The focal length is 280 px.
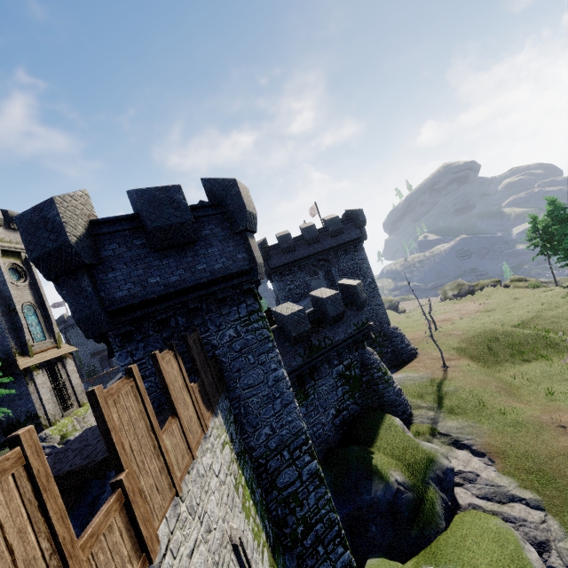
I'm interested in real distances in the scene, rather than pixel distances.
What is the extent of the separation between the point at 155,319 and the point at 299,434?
669cm

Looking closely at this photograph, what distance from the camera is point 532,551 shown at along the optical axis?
10.3 m

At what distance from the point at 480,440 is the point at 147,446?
59.9 feet

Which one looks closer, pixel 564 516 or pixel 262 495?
pixel 262 495

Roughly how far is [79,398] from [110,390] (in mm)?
32477

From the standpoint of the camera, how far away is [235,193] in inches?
389

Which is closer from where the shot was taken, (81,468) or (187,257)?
(81,468)

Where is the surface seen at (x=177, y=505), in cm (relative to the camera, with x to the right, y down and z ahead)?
(-168, 350, 449)

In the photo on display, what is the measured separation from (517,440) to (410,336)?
22.4 metres

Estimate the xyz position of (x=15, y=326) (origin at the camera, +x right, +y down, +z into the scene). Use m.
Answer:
(-23.63, 3.71, 25.00)

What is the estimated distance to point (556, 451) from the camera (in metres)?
13.7

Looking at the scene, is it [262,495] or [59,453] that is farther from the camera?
[262,495]

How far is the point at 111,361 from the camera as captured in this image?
7681cm

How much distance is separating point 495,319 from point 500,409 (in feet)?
69.9

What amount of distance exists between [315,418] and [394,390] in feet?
19.8

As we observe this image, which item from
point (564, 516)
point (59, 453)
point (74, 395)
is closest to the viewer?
point (59, 453)

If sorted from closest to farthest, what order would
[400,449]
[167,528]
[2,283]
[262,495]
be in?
[167,528] < [262,495] < [400,449] < [2,283]

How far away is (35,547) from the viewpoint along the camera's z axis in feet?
7.63

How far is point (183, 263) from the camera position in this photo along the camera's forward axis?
8992 mm

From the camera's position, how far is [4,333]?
944 inches

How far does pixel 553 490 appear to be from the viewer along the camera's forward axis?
40.3 ft

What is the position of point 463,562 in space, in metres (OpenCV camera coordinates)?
(6.37, 9.87, 10.07)

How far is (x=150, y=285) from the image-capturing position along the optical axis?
838 centimetres
